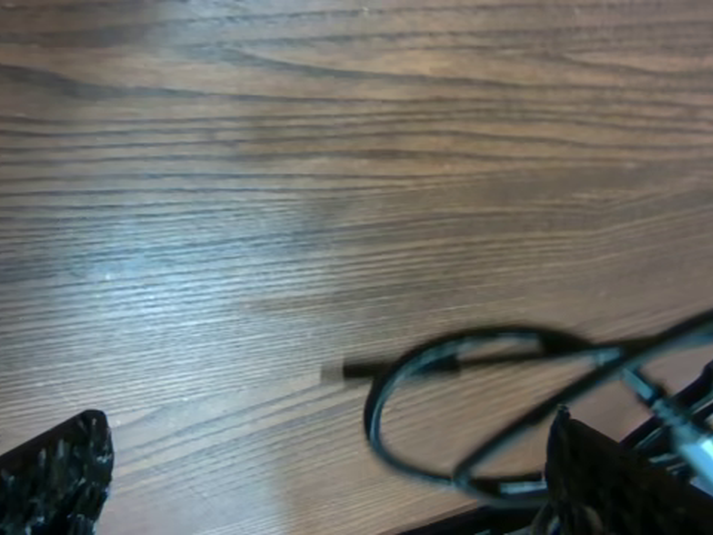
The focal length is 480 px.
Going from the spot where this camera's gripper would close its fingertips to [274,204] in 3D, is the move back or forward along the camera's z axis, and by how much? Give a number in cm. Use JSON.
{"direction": "forward", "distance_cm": 10.1}

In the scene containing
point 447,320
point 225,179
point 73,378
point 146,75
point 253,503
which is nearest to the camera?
point 146,75

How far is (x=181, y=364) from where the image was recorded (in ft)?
0.734

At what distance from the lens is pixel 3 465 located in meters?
0.066

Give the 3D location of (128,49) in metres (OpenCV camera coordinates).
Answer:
(-0.072, -0.069, 0.149)

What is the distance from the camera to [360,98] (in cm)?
18.6

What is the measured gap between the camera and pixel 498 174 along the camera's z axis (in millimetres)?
231

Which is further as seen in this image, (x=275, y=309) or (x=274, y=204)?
(x=275, y=309)

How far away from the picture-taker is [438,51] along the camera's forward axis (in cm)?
18.7

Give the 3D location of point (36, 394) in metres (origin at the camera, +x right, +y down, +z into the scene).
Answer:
(-0.140, 0.056, 0.203)

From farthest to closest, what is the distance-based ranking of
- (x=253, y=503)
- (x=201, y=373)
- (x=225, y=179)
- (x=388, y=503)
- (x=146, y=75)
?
(x=388, y=503) > (x=253, y=503) > (x=201, y=373) > (x=225, y=179) > (x=146, y=75)

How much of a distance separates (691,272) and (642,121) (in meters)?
0.149

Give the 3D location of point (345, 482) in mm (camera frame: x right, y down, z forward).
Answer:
(-8, 146, 328)

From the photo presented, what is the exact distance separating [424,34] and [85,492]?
177 mm

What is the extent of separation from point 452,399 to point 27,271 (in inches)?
9.82

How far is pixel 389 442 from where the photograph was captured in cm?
32.0

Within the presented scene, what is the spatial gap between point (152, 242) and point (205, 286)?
0.030 meters

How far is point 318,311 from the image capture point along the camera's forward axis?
0.773 feet

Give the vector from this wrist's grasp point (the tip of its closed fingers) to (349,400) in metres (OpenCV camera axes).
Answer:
(0.001, 0.044, 0.187)

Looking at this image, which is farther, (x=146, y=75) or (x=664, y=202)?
(x=664, y=202)

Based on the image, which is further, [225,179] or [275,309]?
[275,309]

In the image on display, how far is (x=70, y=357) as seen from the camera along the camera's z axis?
0.200m

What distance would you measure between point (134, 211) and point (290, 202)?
0.060 meters

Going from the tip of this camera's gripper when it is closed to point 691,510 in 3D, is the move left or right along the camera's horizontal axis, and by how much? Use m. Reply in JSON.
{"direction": "right", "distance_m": 0.047}

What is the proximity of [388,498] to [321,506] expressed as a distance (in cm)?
5.6

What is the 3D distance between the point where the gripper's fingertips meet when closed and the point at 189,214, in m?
0.121

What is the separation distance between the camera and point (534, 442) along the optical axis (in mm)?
392
